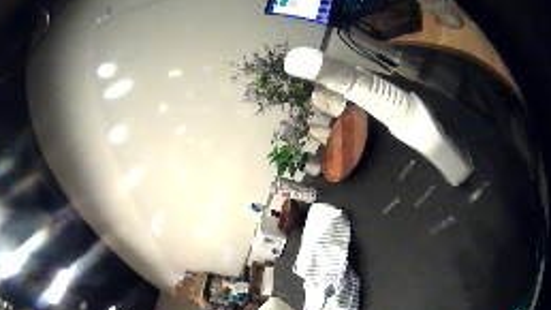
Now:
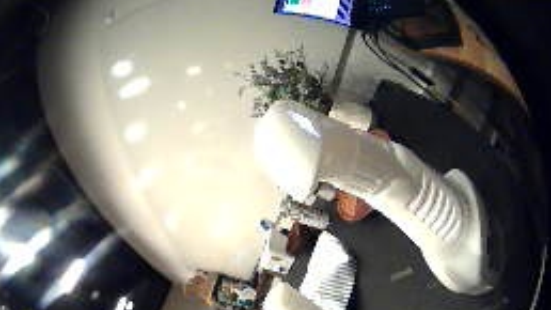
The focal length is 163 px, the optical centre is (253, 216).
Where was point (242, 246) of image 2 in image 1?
[229, 244]
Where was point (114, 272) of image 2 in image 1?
[101, 282]
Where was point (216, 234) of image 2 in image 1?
[205, 229]
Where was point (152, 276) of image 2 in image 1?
[139, 284]
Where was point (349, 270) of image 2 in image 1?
[344, 221]
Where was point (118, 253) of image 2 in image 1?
[105, 261]
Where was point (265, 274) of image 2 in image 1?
[256, 266]
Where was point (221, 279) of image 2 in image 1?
[210, 278]
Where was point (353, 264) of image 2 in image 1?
[347, 215]
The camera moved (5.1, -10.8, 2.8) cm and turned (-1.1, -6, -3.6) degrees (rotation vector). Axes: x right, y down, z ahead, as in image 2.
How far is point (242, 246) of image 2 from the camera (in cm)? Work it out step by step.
In image 1: (229, 244)
Lens distortion: small
Corrected for the turn = (229, 244) rotated by (1.1, 6, 3.6) degrees = (245, 240)
Disparity in y = 240 - 246 = -6 px, too small to triangulate
Estimated depth: about 172.6 cm
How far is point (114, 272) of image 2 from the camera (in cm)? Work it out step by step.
In image 1: (101, 282)
Lens distortion: too large to triangulate
Estimated depth: about 306.4 cm
